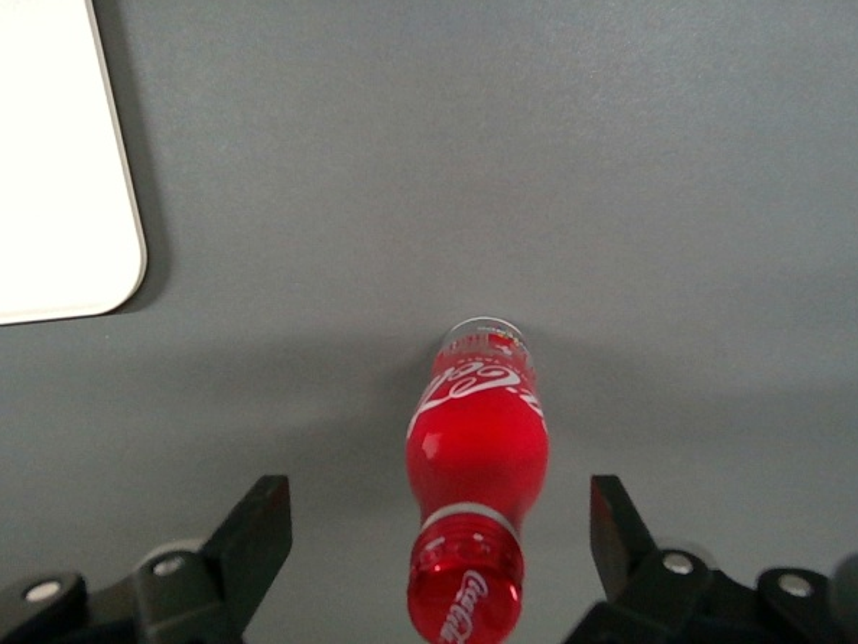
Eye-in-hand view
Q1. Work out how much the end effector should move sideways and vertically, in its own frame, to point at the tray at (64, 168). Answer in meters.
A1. Left 0.194 m, then up 0.102 m.

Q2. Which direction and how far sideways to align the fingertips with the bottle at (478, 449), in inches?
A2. Right 0.5 in.

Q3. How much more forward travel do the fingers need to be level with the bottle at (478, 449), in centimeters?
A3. About 0.6 cm.

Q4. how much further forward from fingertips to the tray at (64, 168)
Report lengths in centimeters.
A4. About 13.5 cm.

